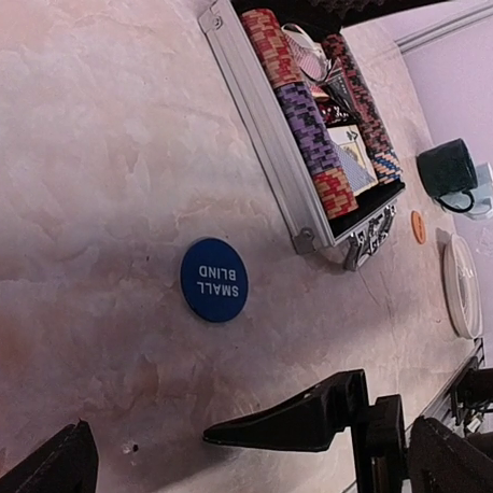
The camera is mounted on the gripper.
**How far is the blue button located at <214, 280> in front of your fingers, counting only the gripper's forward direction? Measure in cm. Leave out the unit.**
13

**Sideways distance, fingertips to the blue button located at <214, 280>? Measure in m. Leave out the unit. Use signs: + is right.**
-0.02

